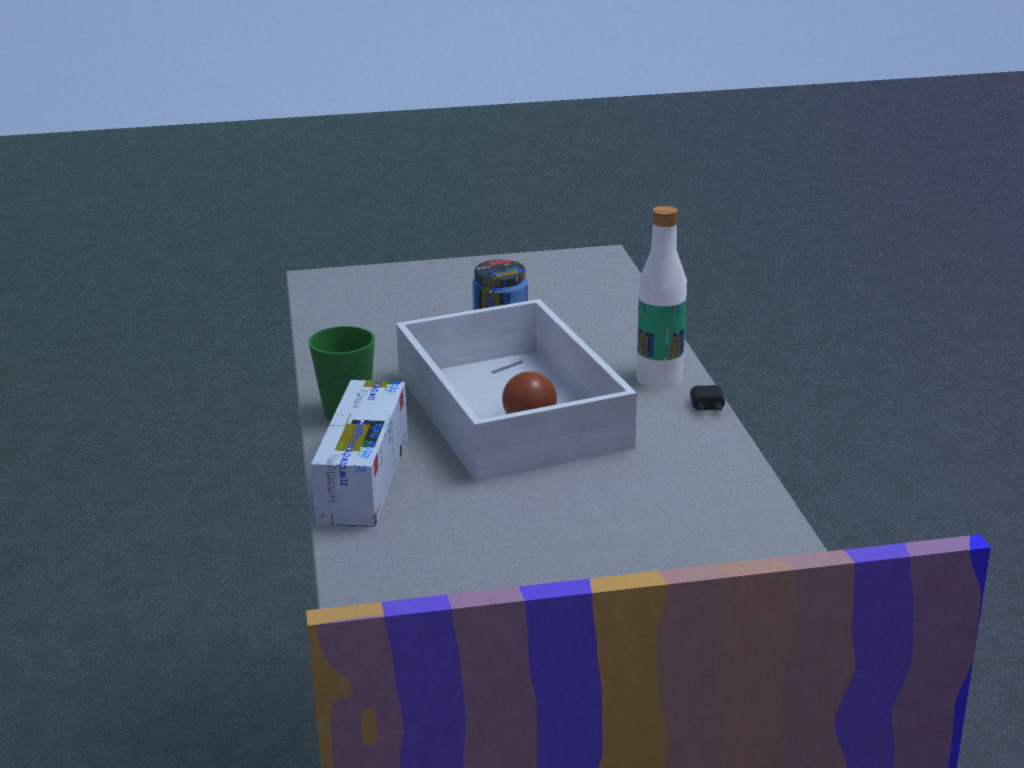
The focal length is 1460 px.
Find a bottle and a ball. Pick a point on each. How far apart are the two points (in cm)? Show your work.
Bottle: at (662, 307), depth ≈ 182.5 cm
Ball: at (528, 392), depth ≈ 174.5 cm
Offset across the image ≈ 19.8 cm
Depth offset = 182.5 - 174.5 = 8.0 cm
Total distance = sqrt(offset across the image^2 + depth offset^2) = sqrt(19.8^2 + 8.0^2) = 21.4 cm
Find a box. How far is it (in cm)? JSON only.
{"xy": [360, 454], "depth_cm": 157.8}
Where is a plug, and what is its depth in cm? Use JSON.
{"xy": [707, 397], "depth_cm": 181.0}
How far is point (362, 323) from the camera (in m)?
2.074
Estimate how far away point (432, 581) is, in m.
1.494
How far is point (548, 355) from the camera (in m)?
1.933
